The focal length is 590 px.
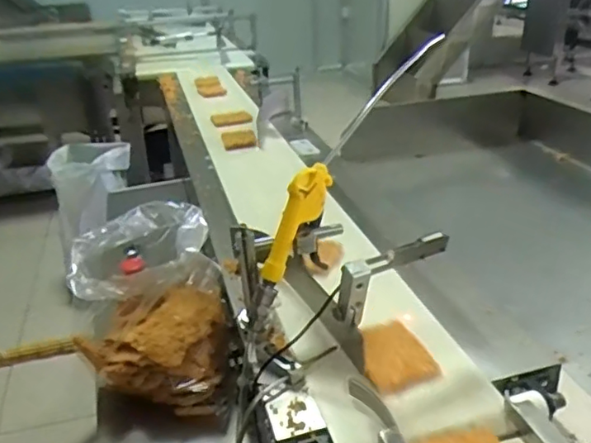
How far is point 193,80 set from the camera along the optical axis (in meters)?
1.75

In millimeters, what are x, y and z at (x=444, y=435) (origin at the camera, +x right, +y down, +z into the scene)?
(128, 183, 510)

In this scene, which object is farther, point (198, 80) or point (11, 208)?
point (11, 208)

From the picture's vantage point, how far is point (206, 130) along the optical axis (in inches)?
52.97

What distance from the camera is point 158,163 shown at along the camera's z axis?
2318 millimetres

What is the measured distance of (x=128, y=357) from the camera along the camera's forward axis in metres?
0.70

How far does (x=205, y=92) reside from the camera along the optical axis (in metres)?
1.62

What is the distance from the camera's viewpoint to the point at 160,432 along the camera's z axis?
680 mm

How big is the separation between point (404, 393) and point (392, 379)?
1.8 centimetres

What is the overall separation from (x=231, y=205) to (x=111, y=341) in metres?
0.35

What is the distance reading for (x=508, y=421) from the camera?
1.721ft

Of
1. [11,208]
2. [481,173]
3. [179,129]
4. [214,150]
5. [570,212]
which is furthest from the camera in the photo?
[11,208]

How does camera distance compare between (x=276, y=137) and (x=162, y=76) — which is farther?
(x=162, y=76)

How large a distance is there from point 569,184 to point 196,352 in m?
0.71

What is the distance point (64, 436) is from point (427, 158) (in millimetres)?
1049

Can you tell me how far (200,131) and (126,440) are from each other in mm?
813

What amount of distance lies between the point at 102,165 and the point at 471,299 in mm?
1425

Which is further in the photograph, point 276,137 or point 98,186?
point 98,186

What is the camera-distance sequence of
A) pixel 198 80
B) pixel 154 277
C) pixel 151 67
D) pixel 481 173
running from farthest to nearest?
pixel 151 67 > pixel 198 80 > pixel 481 173 > pixel 154 277

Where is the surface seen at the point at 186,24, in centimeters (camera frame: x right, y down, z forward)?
(-47.9, -86.9, 261.8)

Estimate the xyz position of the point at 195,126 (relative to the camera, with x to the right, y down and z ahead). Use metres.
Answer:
(-0.236, -0.223, 1.398)

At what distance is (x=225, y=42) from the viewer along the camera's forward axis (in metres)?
2.17

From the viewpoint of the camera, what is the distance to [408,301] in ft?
2.18
